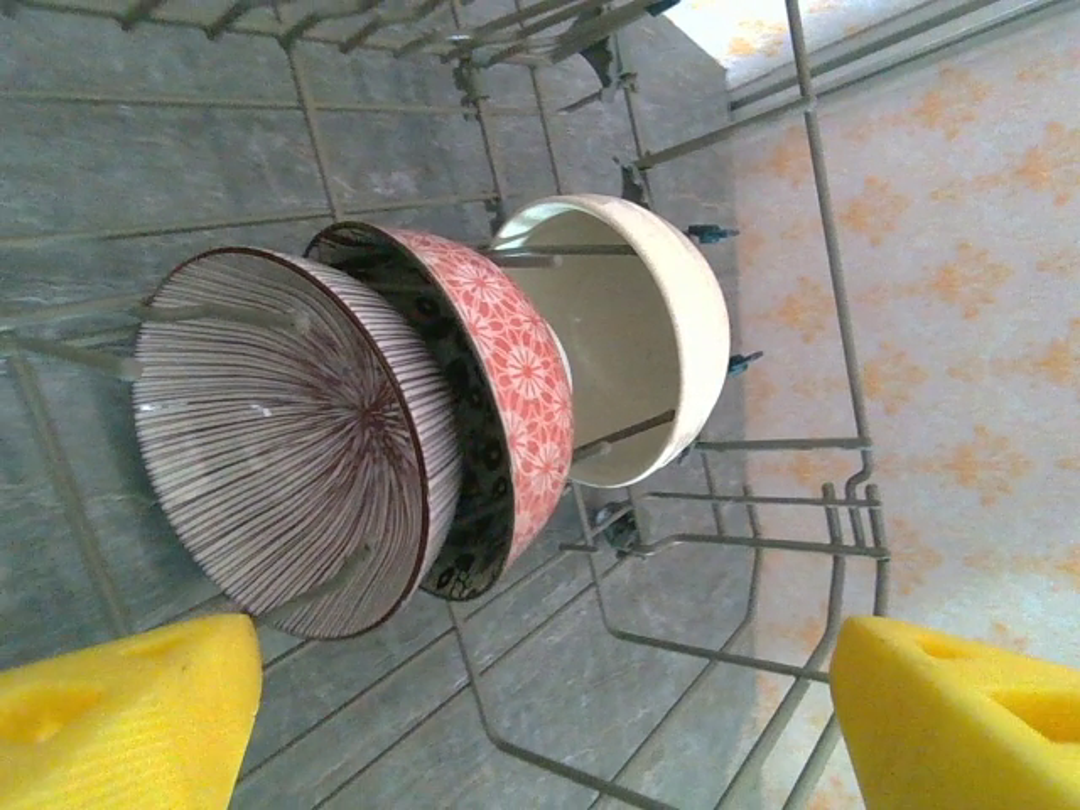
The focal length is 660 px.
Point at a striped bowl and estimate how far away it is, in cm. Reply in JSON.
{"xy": [297, 442], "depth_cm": 22.6}
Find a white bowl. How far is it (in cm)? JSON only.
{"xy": [625, 319], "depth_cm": 28.0}
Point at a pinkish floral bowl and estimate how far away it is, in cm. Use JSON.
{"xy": [478, 324], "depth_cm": 15.8}
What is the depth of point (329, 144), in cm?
28.6
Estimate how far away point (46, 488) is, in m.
0.204
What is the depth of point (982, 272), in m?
0.493
